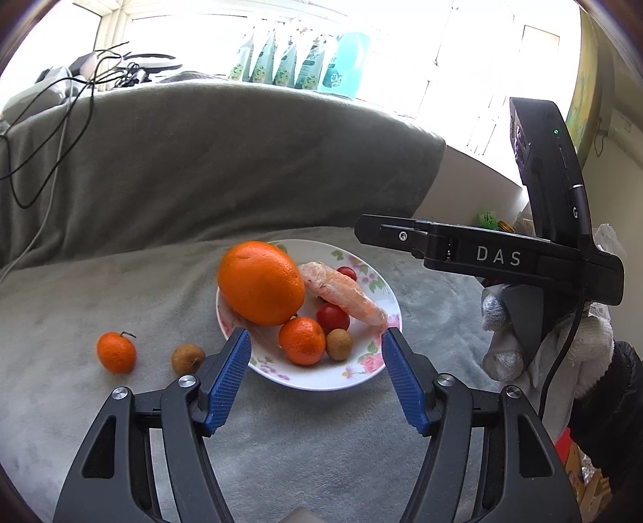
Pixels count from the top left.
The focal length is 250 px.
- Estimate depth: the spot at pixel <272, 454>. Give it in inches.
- 5.5 inches, roughly.
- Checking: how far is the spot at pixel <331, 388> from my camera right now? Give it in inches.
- About 6.5 inches from the camera.
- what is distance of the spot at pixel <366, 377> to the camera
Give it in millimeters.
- Around 177 millimeters.
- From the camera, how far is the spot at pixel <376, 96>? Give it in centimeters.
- Estimated at 104.8 centimeters.
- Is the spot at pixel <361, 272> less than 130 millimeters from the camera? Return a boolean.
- False
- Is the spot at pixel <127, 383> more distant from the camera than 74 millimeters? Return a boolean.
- True
